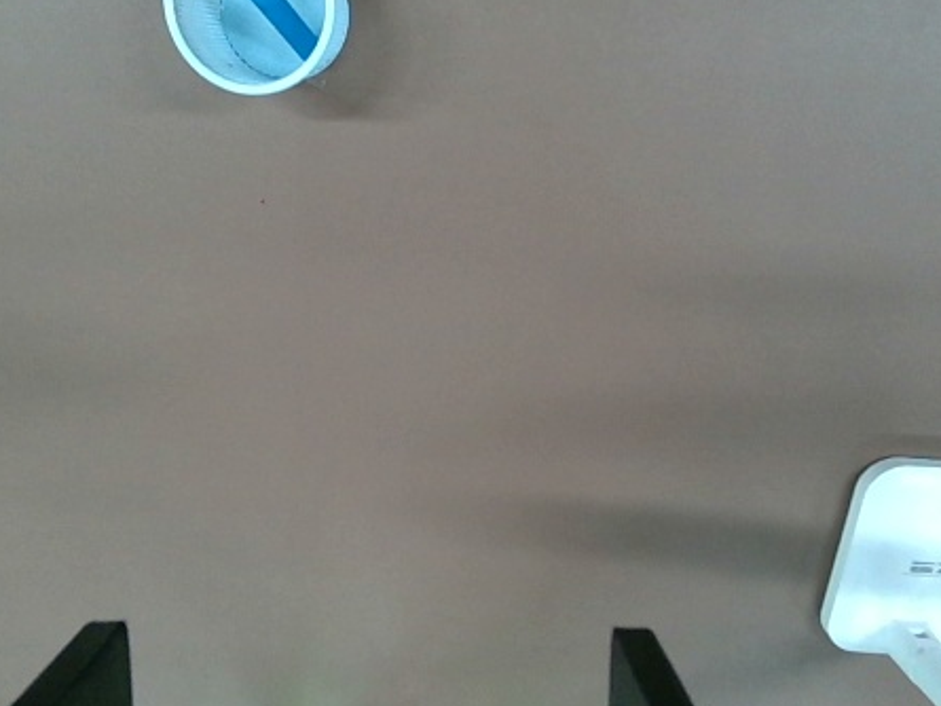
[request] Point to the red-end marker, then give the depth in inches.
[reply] I can't spot any red-end marker.
[request] Is the blue cup at (220, 45) left or right of the gripper, and by how much?
[reply] left by 4 inches
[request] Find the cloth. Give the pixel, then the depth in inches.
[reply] I don't see the cloth anywhere in the frame.
